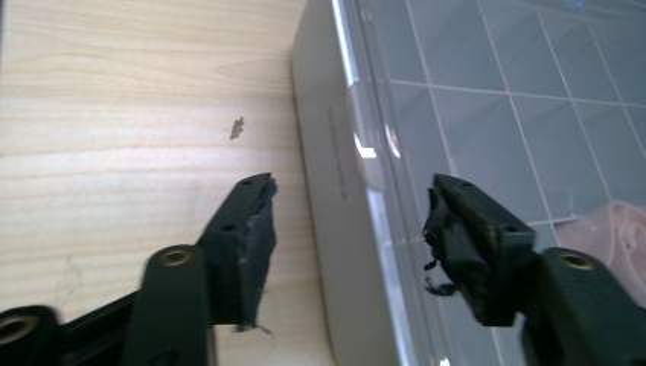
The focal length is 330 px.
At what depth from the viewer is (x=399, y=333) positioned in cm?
10.6

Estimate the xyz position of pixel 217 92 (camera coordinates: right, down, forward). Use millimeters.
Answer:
(-63, -54, 196)

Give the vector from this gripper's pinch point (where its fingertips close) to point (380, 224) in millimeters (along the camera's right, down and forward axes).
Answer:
(10, 7, 1)

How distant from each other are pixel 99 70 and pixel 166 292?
167mm

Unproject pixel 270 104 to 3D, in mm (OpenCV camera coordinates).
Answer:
(-33, -49, 206)

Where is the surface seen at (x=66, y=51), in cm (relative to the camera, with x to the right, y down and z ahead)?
(-13.5, -6.9, 17.3)

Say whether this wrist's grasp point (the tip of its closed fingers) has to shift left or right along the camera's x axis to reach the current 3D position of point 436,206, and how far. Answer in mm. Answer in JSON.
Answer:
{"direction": "right", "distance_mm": 23}

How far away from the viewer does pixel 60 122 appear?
16.2cm

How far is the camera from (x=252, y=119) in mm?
199

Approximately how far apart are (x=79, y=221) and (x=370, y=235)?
0.13 meters

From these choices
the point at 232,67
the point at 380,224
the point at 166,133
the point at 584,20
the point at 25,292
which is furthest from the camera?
the point at 584,20

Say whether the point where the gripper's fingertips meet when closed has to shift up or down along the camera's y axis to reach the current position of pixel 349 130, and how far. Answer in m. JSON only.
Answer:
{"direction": "up", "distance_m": 0.027}

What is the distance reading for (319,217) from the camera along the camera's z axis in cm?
17.6

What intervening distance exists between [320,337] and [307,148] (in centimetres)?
10.2

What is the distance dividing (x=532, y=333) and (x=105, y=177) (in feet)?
0.59

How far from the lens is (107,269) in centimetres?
15.1

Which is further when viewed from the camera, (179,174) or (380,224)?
(179,174)

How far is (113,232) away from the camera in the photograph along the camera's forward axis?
0.16 metres

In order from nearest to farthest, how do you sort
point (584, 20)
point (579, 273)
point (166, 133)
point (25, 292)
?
point (579, 273), point (25, 292), point (166, 133), point (584, 20)

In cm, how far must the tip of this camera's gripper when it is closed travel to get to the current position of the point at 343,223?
2.5

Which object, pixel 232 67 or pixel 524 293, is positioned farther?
pixel 232 67

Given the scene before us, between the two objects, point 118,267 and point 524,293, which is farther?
point 118,267

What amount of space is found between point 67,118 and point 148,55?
55 mm

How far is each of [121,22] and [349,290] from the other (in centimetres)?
19.3

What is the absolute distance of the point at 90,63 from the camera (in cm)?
17.5

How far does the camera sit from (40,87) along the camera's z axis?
0.16 metres

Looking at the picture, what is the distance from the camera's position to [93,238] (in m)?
0.15
